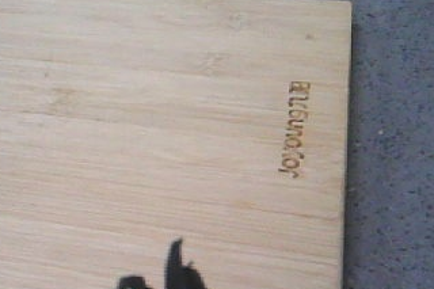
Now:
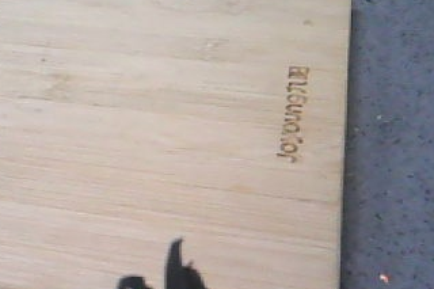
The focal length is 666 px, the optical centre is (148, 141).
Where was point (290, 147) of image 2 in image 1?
[292, 162]
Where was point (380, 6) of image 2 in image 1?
[381, 20]
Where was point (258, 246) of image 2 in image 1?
[260, 262]
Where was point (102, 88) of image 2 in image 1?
[104, 103]
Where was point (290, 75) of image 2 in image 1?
[292, 90]
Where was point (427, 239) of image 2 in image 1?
[429, 255]
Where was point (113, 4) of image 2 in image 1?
[115, 19]
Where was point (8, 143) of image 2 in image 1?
[11, 157]
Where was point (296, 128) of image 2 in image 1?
[297, 143]
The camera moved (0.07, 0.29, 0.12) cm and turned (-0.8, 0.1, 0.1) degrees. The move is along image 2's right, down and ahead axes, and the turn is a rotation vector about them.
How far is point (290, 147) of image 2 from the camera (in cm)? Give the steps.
In image 1: (292, 162)
Lens distortion: small
With the camera's turn undone = (292, 162) rotated by (0.8, -0.1, -0.1) degrees = (291, 152)
Parallax in y = 152 − 147 = 5 px, too small to triangulate
Depth ≈ 29.7 cm
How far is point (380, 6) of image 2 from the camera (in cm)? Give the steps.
In image 1: (381, 20)
Lens distortion: small
With the camera's turn undone = (381, 20) rotated by (0.8, -0.1, -0.1) degrees = (380, 10)
Parallax in y = 10 − 6 = 4 px, too small to triangulate
Depth ≈ 40.9 cm
